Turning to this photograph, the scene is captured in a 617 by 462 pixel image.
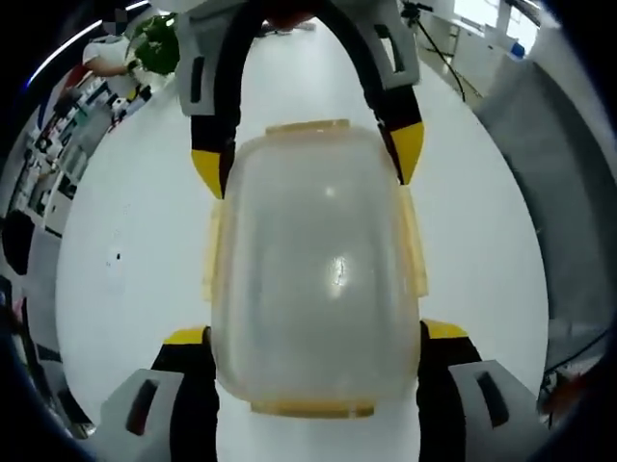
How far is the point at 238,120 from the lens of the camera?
104 millimetres

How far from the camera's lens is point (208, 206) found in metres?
0.205

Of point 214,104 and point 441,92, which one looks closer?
point 214,104

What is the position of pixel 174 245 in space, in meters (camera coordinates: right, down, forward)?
(-0.156, 0.016, 0.192)

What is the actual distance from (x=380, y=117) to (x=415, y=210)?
0.366 ft

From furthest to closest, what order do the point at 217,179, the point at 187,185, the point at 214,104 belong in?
1. the point at 187,185
2. the point at 217,179
3. the point at 214,104

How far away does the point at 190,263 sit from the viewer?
7.19 inches

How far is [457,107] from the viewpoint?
0.234m

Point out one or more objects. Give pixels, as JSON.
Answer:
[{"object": "clear plastic container", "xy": [318, 269]}, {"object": "green plant", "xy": [154, 43]}, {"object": "grey mesh chair", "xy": [569, 192]}, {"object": "white table", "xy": [125, 318]}]

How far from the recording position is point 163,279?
17.9 cm

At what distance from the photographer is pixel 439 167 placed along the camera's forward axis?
0.192 meters

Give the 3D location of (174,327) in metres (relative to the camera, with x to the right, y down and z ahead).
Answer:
(-0.145, 0.101, 0.159)

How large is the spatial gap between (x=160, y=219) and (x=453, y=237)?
13.20 inches

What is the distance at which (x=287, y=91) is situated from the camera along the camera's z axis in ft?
0.896

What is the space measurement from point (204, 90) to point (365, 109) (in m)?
0.224

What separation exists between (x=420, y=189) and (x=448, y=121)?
0.503ft

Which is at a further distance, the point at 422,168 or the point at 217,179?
the point at 422,168

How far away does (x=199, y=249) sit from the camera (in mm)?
187
